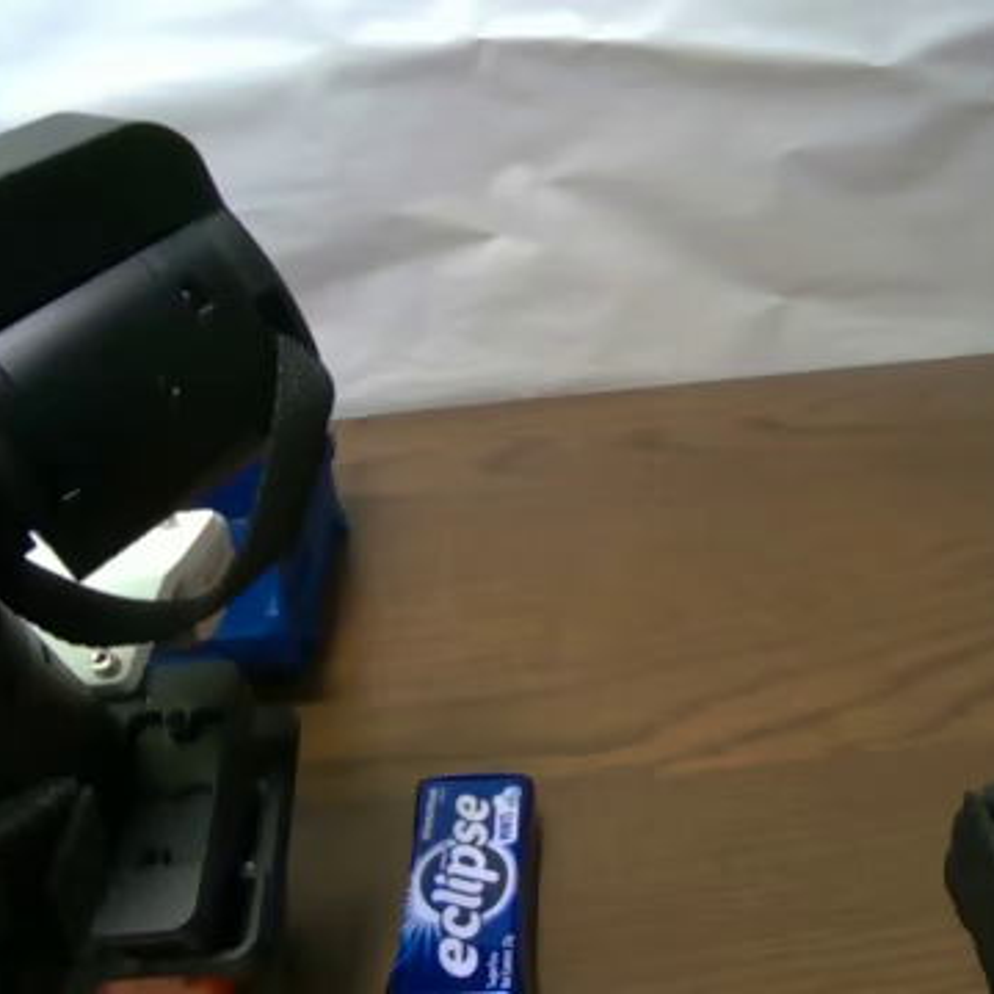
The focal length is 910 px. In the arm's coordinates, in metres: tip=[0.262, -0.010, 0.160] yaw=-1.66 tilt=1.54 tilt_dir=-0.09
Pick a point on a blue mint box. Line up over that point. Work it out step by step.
Blue mint box: pixel (468, 942)
Spot straight below the gripper: below the picture
Error right in the picture ≈ -0.035 m
Error up in the picture ≈ 0.081 m
Picture right, in the arm's axes = (cos(yaw), sin(yaw)) = (cos(-1.66), sin(-1.66)) = (-0.089, -0.996)
Picture up, in the arm's axes = (-sin(yaw), cos(yaw)) = (0.996, -0.089)
Move = error right × picture right + error up × picture up = -0.035 × (-0.089, -0.996) + 0.081 × (0.996, -0.089) = (0.084, 0.028) m
Target = tip + move = (0.262, -0.010) + (0.084, 0.028) = (0.346, 0.018) m
Length of the move = √(0.084² + 0.028²) = 0.089 m
Lined up to begin with (within 0.02 m)? 0.089 ≥ 0.02, so no
